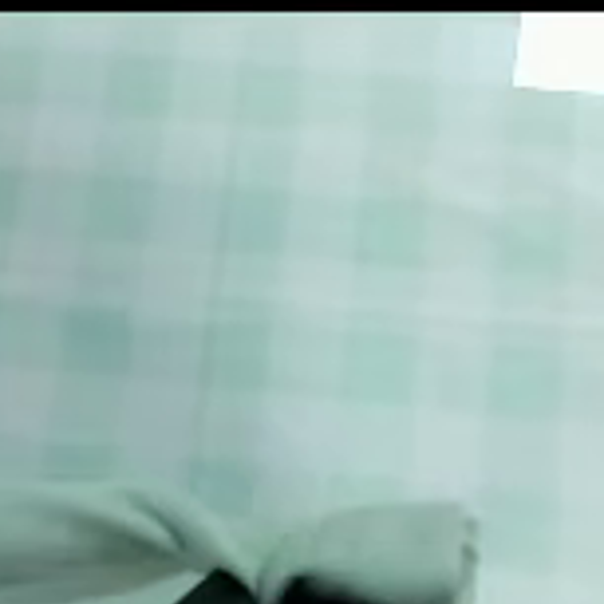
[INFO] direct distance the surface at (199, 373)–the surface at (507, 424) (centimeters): 17.2
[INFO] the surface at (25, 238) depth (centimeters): 53.1
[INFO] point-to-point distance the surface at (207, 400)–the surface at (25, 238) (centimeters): 14.6
